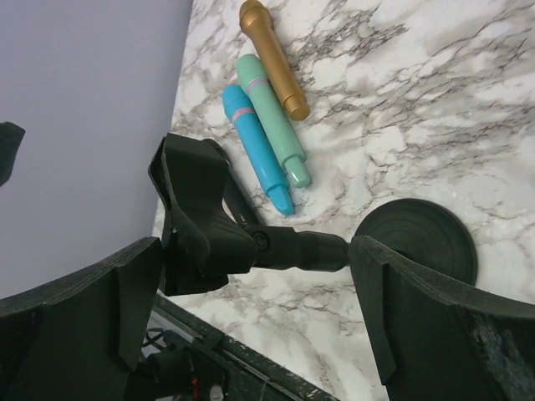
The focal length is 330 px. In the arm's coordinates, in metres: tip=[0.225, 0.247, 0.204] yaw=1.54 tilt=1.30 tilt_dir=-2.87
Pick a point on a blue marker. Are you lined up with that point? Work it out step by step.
Blue marker: at (240, 113)
Spot straight below the gripper: (256, 245)
Gap right in the picture ≈ -0.215 m
Gap up in the picture ≈ 0.232 m
Picture right, in the arm's axes = (cos(yaw), sin(yaw)) = (cos(1.54), sin(1.54)) = (0.031, 1.000)
Picture up, in the arm's axes = (-sin(yaw), cos(yaw)) = (-1.000, 0.031)
Move = gap right × picture right + gap up × picture up = -0.215 × (0.031, 1.000) + 0.232 × (-1.000, 0.031) = (-0.239, -0.208) m
Target = tip + move = (0.225, 0.247) + (-0.239, -0.208) = (-0.014, 0.039) m
Length of the move = √((-0.239)² + (-0.208)²) = 0.317 m
Lined up (within 0.02 m)? 0.317 ≥ 0.02, so no
